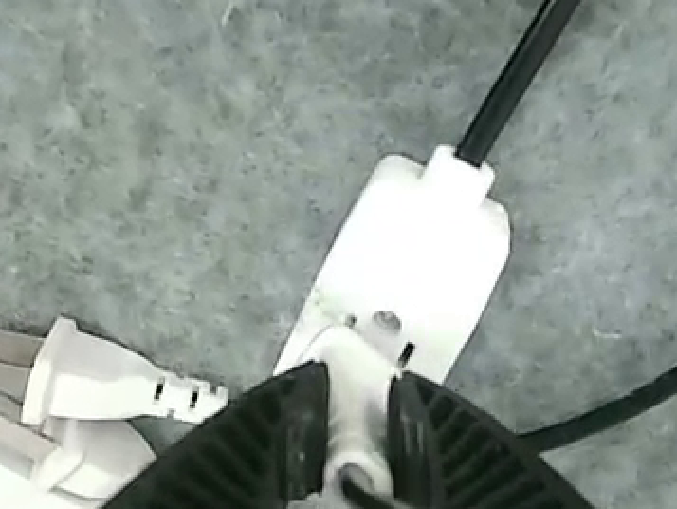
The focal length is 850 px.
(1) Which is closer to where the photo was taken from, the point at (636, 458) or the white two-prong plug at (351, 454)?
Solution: the white two-prong plug at (351, 454)
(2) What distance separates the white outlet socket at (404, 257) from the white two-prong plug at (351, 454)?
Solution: approx. 3.6 cm
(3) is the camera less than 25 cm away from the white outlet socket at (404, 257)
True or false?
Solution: true
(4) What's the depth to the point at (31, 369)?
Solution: approx. 16.5 cm
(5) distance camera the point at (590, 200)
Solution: approx. 16.0 cm
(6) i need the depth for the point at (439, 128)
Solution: approx. 15.7 cm
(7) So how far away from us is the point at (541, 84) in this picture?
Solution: approx. 15.1 cm
